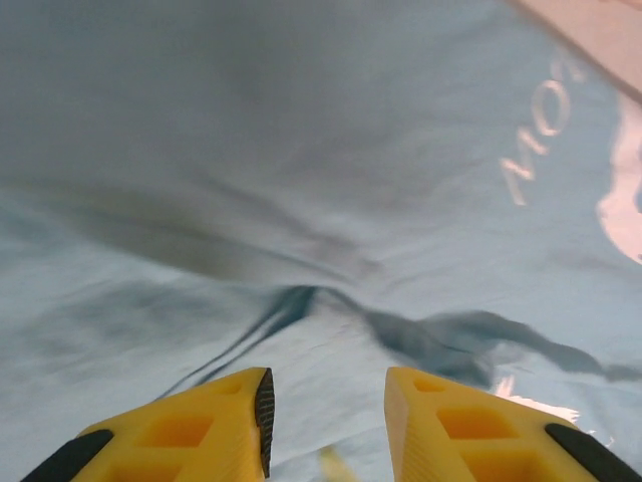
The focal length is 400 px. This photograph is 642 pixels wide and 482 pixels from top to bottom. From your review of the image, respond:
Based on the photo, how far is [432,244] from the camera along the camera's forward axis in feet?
0.510

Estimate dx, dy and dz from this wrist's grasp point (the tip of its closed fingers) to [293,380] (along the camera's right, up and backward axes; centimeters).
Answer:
(-1.2, -1.7, -5.2)

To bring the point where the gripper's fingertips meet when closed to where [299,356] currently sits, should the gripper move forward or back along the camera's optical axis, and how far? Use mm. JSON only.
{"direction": "forward", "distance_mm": 51}

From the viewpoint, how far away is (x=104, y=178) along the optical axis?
11.1 centimetres

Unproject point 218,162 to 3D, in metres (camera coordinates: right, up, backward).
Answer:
(-0.031, 0.024, -0.120)

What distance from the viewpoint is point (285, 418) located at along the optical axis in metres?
0.146

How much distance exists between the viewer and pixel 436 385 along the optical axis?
0.080 metres

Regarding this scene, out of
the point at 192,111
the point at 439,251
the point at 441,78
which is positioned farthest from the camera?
the point at 439,251

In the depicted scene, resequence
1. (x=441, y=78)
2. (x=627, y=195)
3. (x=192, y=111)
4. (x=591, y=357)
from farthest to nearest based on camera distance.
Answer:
(x=591, y=357)
(x=627, y=195)
(x=441, y=78)
(x=192, y=111)

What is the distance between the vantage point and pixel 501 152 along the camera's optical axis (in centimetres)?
15.0

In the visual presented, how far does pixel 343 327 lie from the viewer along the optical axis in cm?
15.1

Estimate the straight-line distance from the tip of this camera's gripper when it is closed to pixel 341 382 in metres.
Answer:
0.065

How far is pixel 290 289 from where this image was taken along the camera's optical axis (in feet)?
0.459

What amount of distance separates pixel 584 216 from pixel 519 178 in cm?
4.6

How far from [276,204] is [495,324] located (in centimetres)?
12.0

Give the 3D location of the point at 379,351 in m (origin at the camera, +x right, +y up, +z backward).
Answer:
(0.024, -0.045, -0.160)

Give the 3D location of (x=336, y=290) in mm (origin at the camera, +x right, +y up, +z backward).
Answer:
(6, -19, -148)

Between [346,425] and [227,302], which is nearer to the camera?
[227,302]

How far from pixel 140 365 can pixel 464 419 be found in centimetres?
10.6

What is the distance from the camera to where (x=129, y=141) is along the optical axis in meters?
0.110

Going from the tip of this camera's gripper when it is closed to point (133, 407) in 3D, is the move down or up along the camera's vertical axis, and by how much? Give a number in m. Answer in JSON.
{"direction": "down", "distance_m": 0.021}

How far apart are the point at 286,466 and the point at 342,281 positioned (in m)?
0.085

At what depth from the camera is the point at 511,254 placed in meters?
0.171

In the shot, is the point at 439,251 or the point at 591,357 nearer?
the point at 439,251

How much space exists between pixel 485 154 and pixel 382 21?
0.062 m

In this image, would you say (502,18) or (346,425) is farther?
(346,425)

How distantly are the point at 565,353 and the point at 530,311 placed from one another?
0.044 m
